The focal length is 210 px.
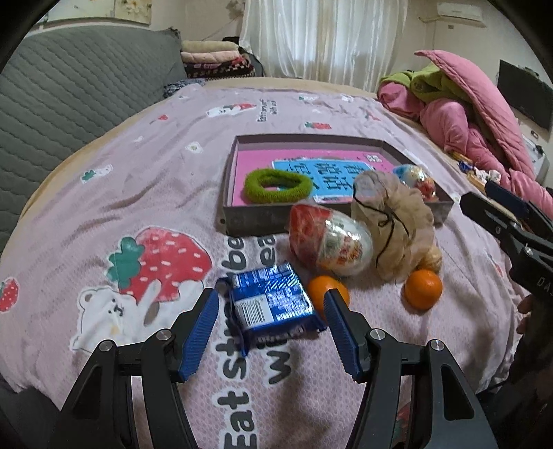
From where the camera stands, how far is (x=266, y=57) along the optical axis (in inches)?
74.92

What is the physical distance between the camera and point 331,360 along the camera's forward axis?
0.13m

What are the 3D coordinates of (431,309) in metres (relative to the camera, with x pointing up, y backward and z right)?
(-0.070, -0.155, 0.153)

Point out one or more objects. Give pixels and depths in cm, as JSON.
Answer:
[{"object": "blue snack packet", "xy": [273, 303], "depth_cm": 14.5}, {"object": "toy egg", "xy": [331, 239], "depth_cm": 15.6}, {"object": "shallow box", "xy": [255, 220], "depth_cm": 20.6}, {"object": "strawberry bedspread", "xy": [103, 213], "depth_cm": 22.7}]

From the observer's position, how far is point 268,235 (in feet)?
0.71

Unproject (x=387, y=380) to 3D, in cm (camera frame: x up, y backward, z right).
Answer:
(-4.6, -4.9, 3.6)

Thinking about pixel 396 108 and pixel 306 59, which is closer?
pixel 396 108

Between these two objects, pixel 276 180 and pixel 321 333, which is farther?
pixel 276 180

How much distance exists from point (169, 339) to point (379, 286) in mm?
178

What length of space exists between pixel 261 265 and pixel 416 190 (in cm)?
16.9

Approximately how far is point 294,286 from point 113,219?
0.25 metres

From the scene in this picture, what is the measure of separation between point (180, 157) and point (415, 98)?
105.9 centimetres

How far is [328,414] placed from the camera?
4.16 inches

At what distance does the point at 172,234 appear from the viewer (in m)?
0.20

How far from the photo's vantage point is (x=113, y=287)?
16.0 cm

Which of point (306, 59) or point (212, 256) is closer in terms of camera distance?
point (212, 256)

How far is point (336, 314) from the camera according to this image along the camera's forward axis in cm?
9.2

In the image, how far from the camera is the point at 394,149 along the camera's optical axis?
34.7cm
